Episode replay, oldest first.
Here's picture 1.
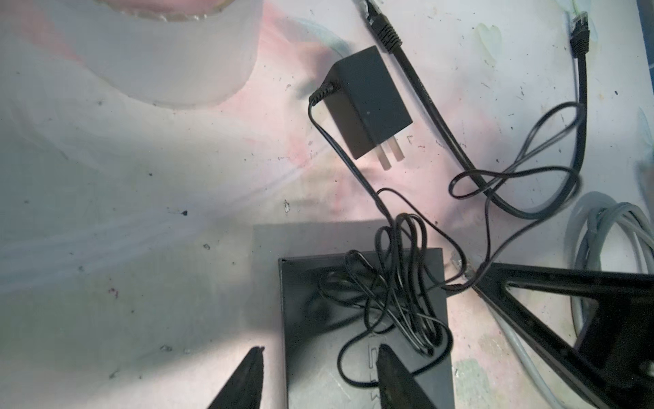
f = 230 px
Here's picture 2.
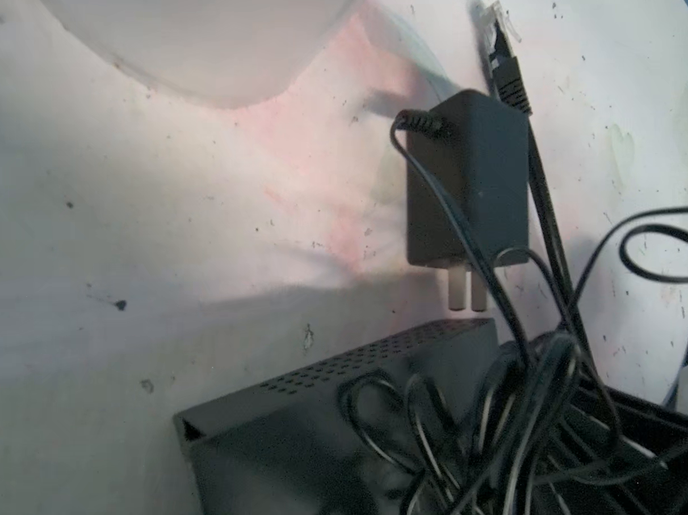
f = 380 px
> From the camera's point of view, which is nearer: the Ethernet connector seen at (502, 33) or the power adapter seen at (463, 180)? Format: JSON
{"value": "power adapter"}
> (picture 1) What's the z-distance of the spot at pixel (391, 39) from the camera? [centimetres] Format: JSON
{"value_cm": 16.4}
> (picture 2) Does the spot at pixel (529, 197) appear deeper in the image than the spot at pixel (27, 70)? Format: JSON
{"value": true}
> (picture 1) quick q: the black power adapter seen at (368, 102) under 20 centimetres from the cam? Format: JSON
{"value": true}
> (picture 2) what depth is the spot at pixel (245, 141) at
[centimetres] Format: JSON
{"value_cm": 11.0}
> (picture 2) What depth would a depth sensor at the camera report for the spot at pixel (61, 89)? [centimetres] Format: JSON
{"value_cm": 8.3}
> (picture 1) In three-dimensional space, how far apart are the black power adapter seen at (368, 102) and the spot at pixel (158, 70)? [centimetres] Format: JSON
{"value_cm": 10.2}
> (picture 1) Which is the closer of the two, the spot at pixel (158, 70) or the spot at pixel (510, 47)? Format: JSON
{"value": "spot at pixel (158, 70)"}
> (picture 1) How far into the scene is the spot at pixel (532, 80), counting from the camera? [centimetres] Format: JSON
{"value_cm": 23.8}
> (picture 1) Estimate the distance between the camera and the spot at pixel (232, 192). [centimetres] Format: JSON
{"value_cm": 12.7}
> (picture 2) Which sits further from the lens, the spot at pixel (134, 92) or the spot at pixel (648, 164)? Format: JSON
{"value": "spot at pixel (648, 164)"}
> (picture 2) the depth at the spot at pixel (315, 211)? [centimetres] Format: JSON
{"value_cm": 12.1}
